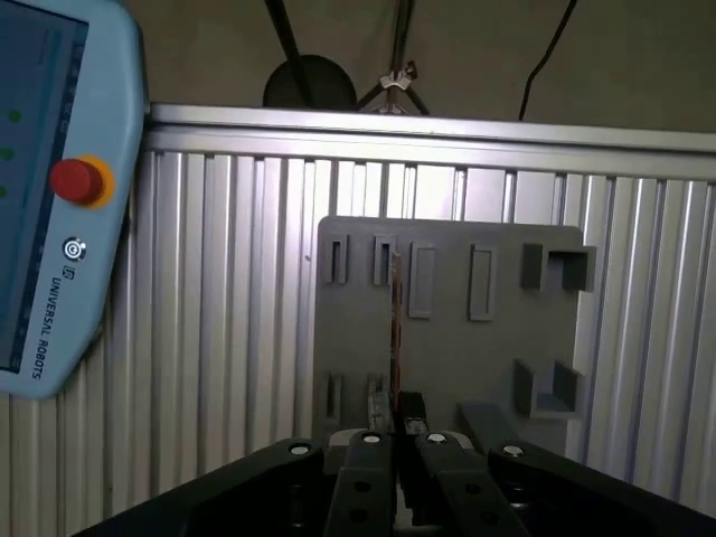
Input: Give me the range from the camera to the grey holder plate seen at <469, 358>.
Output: Maybe 35.1cm.
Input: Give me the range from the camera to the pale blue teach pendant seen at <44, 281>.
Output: Maybe 31.9cm.
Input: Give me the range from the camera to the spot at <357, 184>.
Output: Maybe 34.9cm.
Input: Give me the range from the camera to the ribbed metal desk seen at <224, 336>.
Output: Maybe 35.9cm.
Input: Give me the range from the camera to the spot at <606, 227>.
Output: Maybe 34.9cm.
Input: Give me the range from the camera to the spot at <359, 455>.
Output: Maybe 11.0cm.
